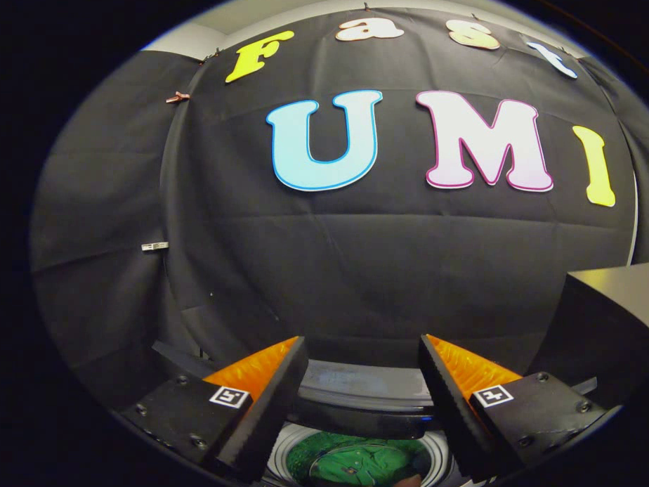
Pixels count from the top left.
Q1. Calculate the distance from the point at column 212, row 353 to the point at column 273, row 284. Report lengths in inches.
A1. around 21.2 in

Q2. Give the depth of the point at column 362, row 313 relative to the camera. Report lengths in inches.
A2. around 22.7 in

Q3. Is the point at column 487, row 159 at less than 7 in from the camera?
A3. no

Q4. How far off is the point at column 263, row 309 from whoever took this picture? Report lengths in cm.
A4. around 68.9 cm

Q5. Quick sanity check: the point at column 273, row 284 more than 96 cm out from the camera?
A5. no

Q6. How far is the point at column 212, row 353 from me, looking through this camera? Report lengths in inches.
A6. around 31.3 in

